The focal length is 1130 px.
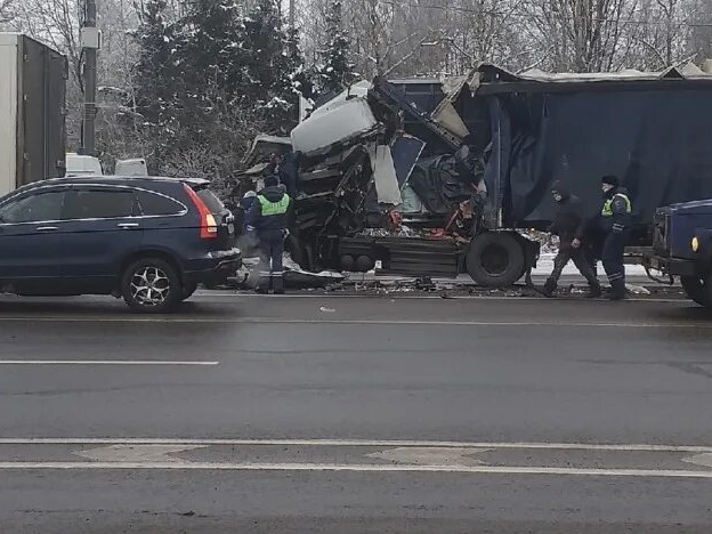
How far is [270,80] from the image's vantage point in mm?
37134

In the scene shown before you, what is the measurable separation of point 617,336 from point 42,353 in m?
5.99

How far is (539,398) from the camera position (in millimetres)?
8894

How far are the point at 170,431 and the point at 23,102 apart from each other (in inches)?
402

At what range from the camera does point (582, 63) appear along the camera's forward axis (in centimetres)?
3921

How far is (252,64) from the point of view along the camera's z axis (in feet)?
122

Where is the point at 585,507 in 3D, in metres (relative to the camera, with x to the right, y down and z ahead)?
(1.22, 1.27, 6.01)

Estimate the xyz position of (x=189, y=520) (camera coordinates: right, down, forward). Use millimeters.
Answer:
(-832, 1273, 5763)

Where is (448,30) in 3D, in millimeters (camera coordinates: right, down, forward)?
(3629, -9241, 43674)

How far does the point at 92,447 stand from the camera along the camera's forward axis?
729cm

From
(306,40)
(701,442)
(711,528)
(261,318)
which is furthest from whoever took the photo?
(306,40)

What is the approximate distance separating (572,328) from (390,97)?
21.4ft

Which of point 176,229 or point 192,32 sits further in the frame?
point 192,32

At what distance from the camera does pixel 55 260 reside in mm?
13857

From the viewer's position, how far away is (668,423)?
316 inches

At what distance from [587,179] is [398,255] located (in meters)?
3.18

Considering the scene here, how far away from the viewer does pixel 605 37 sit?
132 feet

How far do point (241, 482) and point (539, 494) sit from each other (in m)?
1.67

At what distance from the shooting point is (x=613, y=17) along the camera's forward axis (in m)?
40.2

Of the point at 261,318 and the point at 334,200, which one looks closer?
the point at 261,318

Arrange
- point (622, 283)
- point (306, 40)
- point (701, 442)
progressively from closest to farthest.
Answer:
point (701, 442)
point (622, 283)
point (306, 40)

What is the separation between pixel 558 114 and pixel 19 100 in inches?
319

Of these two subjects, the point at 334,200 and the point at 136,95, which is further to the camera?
the point at 136,95
